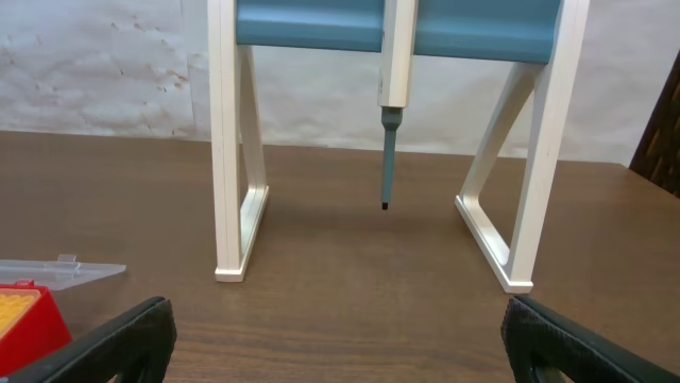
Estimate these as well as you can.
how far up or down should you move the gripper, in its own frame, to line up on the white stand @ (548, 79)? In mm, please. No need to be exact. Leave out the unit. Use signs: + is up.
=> 23
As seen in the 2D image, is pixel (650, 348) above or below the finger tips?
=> below
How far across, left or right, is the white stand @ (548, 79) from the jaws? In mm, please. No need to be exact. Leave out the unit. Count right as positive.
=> 166
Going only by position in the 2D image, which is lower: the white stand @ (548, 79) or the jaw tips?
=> the jaw tips
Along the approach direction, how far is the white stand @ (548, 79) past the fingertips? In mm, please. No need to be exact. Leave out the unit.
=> 220
